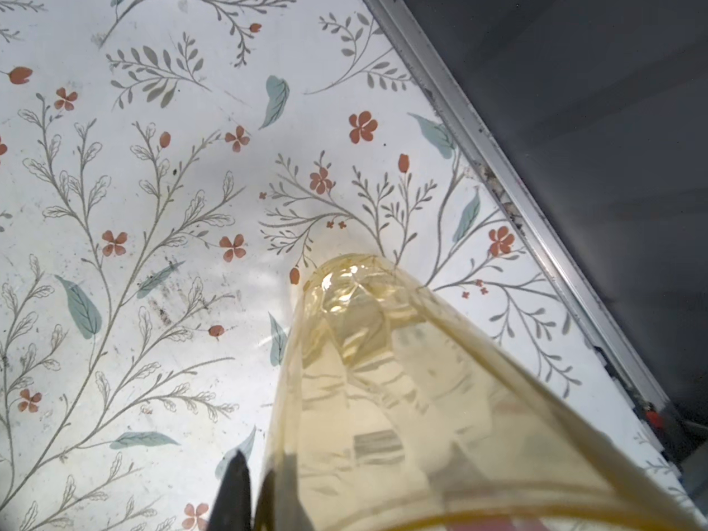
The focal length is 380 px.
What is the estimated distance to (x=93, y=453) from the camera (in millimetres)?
169

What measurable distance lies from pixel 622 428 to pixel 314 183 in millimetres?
212

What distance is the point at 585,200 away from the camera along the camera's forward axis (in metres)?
0.261

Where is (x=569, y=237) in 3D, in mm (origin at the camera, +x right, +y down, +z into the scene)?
(136, -17, 291)

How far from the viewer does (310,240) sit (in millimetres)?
204

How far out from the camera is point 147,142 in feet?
0.590

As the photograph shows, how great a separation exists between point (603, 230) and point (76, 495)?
329mm

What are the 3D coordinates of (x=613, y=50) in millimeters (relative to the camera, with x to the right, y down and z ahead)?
(109, -88, 196)

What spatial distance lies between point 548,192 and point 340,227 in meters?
0.149

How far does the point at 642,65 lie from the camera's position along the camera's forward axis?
7.55 inches

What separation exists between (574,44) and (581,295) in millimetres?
158

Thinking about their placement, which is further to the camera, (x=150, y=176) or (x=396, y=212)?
(x=396, y=212)

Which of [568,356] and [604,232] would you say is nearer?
[568,356]

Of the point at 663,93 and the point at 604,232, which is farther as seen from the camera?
the point at 604,232

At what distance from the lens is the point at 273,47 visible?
200mm

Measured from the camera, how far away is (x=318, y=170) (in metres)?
0.205

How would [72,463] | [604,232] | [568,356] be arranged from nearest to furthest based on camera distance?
1. [72,463]
2. [568,356]
3. [604,232]

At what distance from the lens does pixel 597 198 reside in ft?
0.832

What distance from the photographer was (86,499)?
0.168m

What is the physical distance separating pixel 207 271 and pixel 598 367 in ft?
0.722

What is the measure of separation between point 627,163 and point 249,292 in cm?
20.1

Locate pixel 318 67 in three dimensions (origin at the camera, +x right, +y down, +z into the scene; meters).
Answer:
(-0.021, -0.102, 0.206)

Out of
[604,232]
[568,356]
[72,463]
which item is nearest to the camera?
[72,463]
